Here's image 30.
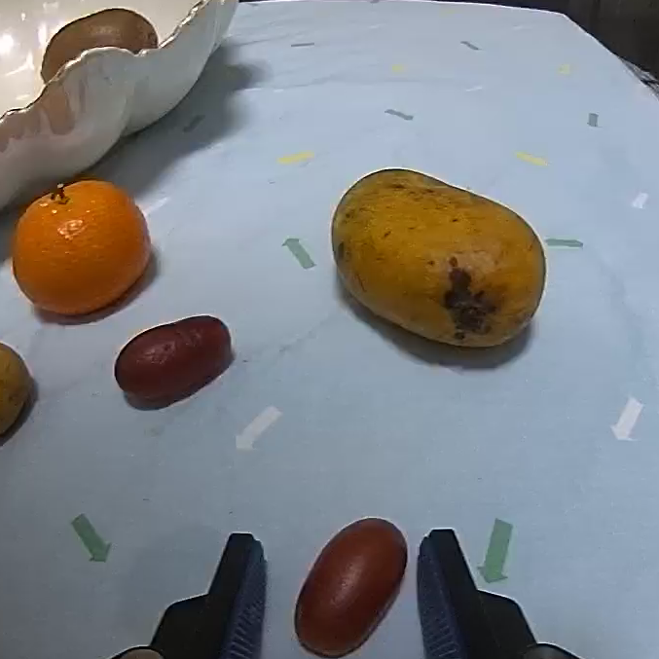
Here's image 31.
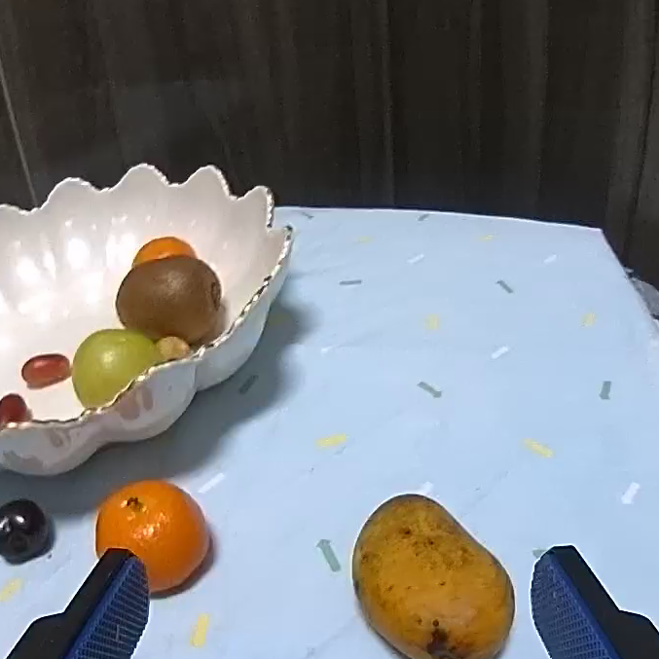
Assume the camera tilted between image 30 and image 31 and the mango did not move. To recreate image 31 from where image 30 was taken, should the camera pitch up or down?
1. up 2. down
1. up
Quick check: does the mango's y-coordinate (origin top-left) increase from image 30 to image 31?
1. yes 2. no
1. yes
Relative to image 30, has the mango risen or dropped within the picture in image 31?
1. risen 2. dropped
2. dropped
